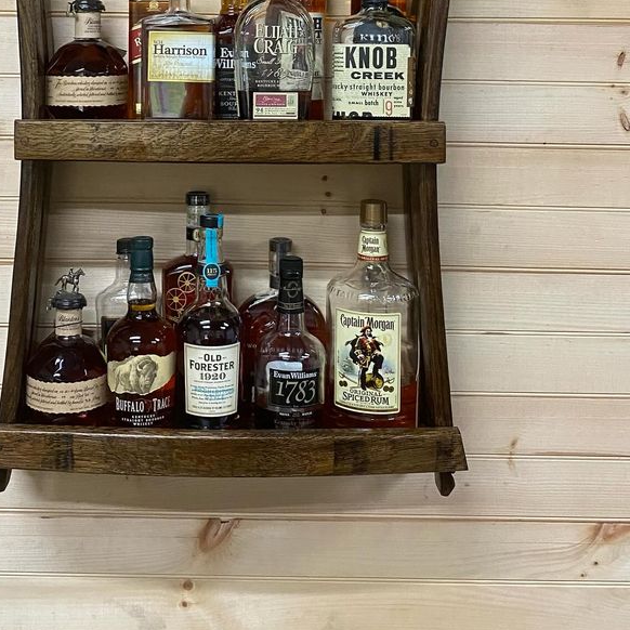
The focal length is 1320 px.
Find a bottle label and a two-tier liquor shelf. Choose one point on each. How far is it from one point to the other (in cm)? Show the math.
Bottle label: pixel (367, 362), depth ≈ 192.6 cm
Two-tier liquor shelf: pixel (232, 138), depth ≈ 186.7 cm
Offset in the image plane ≈ 38.2 cm
Depth offset = 192.6 − 186.7 = 5.9 cm
Distance = √(offset in the image plane² + depth offset²) = √(38.2² + 5.9²) = 38.7 cm
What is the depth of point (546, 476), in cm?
211.8
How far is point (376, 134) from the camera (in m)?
1.873
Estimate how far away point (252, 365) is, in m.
1.980
